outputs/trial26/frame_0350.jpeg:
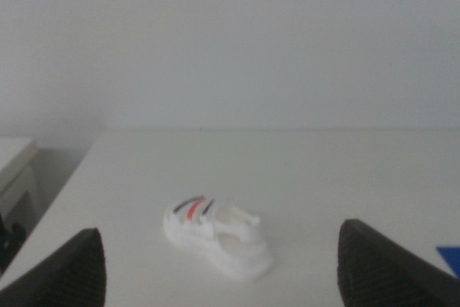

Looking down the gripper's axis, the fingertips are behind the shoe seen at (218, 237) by 20.6 centimetres.
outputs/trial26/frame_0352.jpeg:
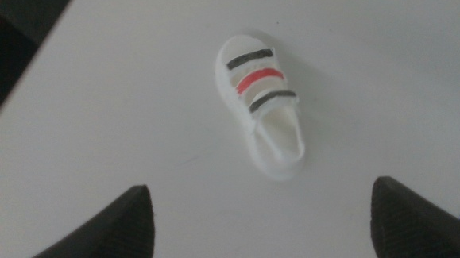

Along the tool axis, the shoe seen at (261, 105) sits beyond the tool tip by 16.2 centimetres.
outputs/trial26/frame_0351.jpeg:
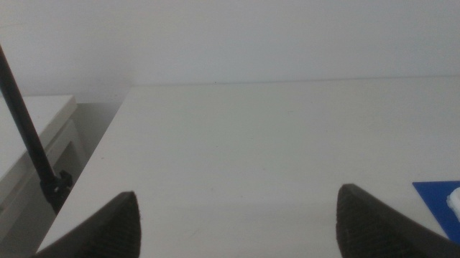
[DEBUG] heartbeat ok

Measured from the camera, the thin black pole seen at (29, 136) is 44.4 centimetres away.
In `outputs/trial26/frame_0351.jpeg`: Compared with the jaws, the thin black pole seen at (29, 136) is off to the left.
